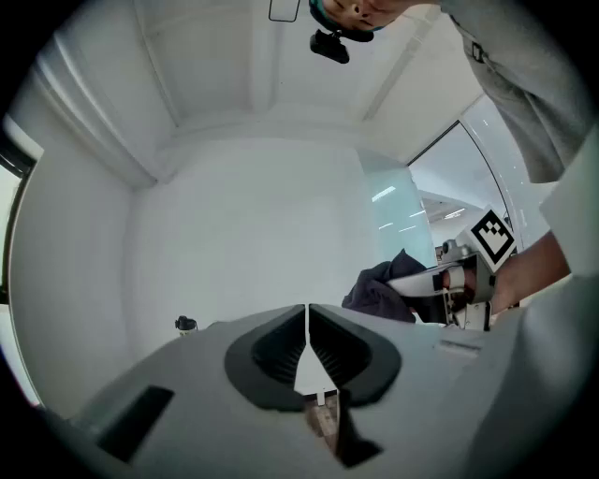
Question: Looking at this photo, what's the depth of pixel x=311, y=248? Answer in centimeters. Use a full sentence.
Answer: Pixel x=311, y=248 has a depth from the camera of 112.4 cm.

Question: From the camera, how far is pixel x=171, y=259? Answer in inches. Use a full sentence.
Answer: Pixel x=171, y=259 sits 36.8 in from the camera.

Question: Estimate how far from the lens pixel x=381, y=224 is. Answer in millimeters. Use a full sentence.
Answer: The range from the camera to pixel x=381, y=224 is 1328 mm.

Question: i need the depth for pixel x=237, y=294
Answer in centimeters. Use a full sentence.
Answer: The estimated depth of pixel x=237, y=294 from the camera is 95.8 cm.

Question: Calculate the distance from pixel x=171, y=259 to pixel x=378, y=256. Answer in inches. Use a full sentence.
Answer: Pixel x=378, y=256 lies at a distance from pixel x=171, y=259 of about 71.5 in.

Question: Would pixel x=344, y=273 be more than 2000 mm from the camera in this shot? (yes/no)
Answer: No.

